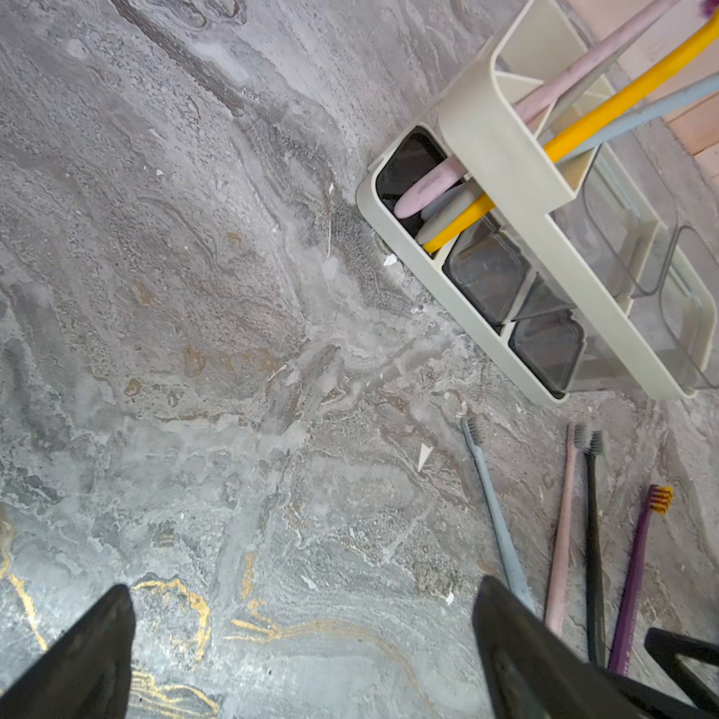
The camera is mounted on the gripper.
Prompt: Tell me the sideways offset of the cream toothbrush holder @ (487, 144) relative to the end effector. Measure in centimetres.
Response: 8.6 to the right

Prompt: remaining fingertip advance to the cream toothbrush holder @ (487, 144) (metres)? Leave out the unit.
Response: 0.151

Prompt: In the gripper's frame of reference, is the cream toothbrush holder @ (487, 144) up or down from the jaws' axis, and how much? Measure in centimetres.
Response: 9.0 up

